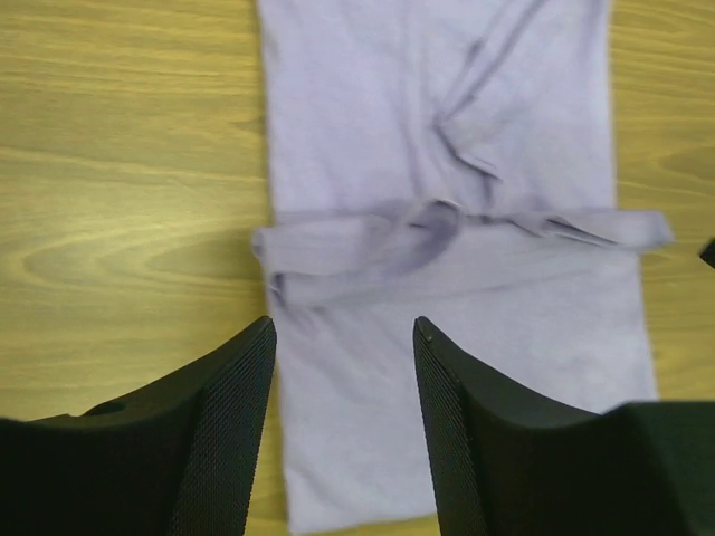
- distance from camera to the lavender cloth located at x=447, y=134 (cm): 27
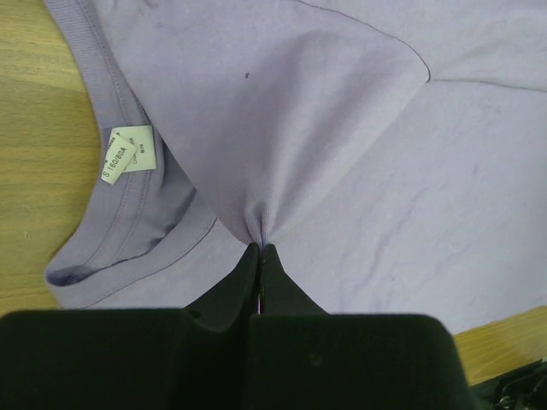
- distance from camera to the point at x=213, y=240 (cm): 23
